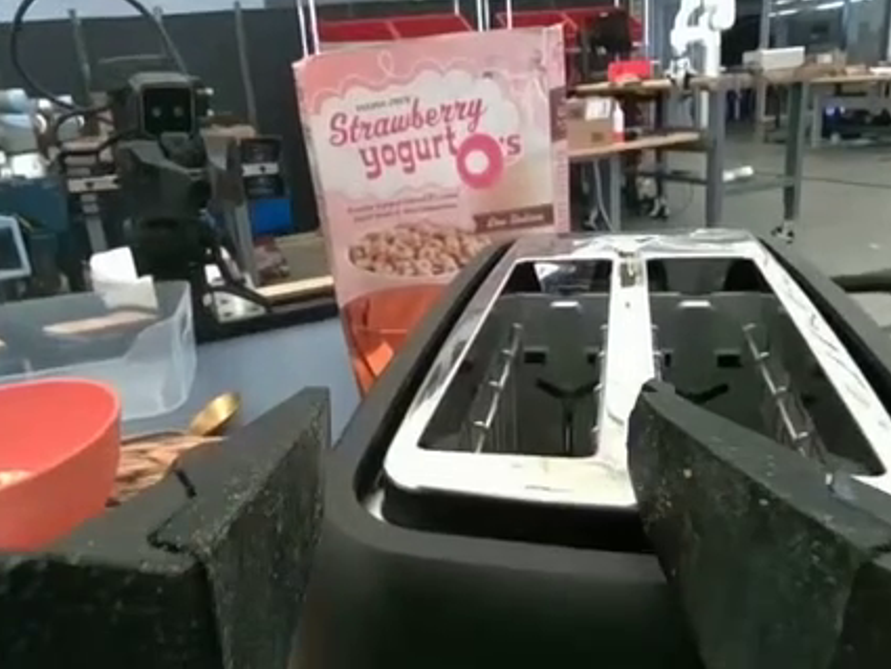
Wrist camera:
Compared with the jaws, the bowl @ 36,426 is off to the left.
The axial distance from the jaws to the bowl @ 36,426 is 0.273 meters.
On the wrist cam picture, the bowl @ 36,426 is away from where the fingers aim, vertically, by 0.173 meters down.
